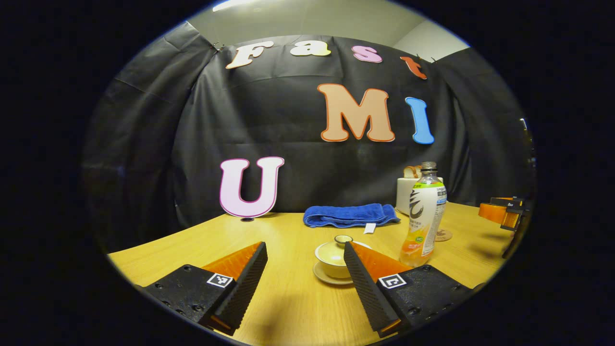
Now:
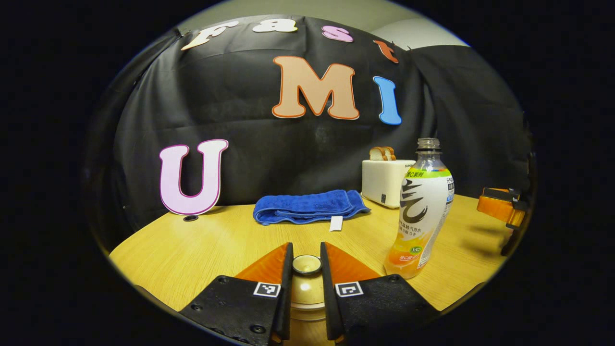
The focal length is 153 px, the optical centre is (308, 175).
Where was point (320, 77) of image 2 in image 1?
[358, 103]
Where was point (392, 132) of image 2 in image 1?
[425, 151]
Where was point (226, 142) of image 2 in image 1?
[282, 160]
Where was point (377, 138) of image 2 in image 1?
[411, 157]
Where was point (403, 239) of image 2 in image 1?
[410, 231]
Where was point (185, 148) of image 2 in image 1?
[246, 162]
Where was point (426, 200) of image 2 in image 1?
[422, 202]
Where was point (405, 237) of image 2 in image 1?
[412, 229]
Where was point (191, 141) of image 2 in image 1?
[251, 156]
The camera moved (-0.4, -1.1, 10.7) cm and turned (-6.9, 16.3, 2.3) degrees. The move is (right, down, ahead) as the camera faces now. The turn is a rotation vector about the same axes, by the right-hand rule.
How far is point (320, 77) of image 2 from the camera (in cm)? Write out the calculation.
In image 1: (358, 103)
Lens distortion: too large to triangulate
Estimated depth ≈ 51.3 cm
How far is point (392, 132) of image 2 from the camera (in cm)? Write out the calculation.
In image 1: (425, 151)
Lens distortion: too large to triangulate
Estimated depth ≈ 67.4 cm
